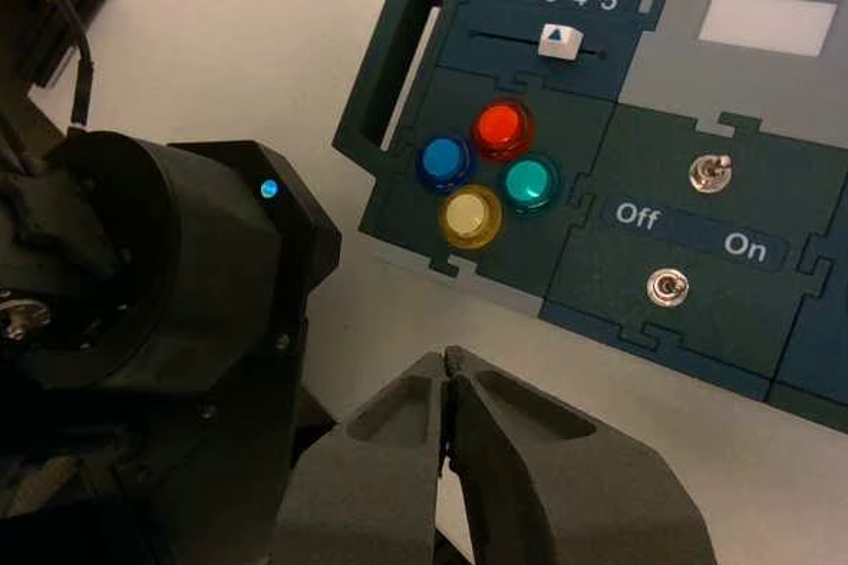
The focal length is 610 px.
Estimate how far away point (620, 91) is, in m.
0.290
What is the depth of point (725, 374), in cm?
25.4
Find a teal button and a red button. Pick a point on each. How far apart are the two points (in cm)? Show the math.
Teal button: pixel (528, 181), depth ~ 29.2 cm
Red button: pixel (504, 128), depth ~ 30.2 cm
Difference in the image plane ~ 2.9 cm
Depth difference = 30.2 - 29.2 = 1.0 cm
Distance = sqrt(difference in the image plane**2 + depth difference**2) = sqrt(2.9**2 + 1.0**2) = 3.1 cm
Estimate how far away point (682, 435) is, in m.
0.331
